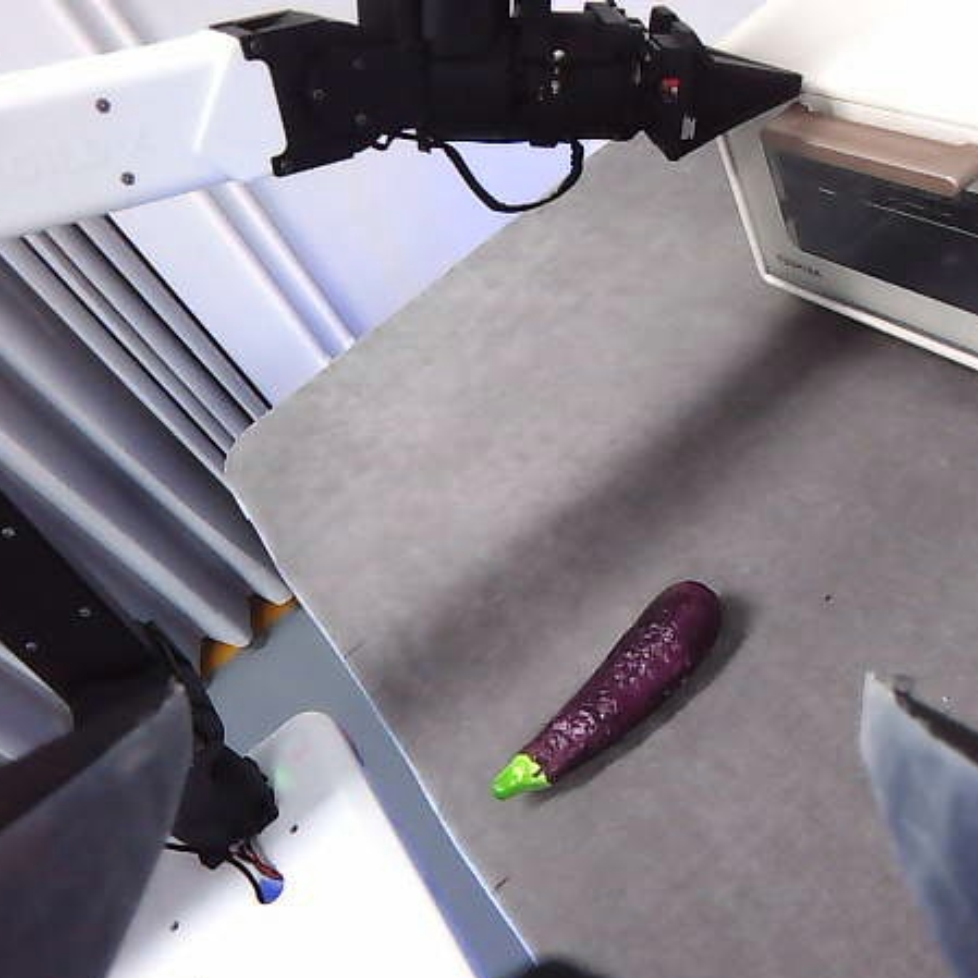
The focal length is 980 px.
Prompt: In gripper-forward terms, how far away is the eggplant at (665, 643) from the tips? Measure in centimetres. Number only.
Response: 37.5

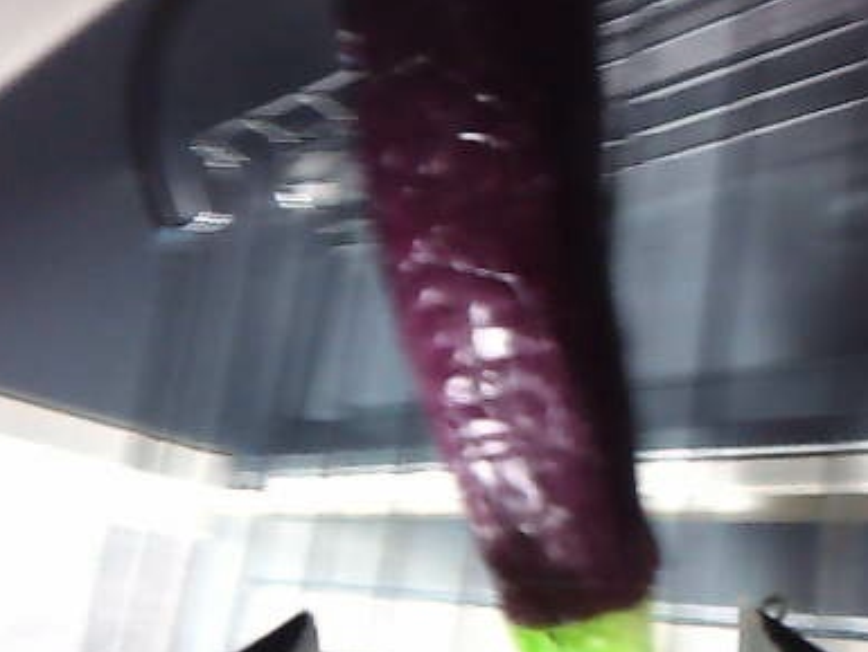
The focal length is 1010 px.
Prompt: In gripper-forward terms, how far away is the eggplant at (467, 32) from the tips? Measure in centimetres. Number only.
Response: 2.7

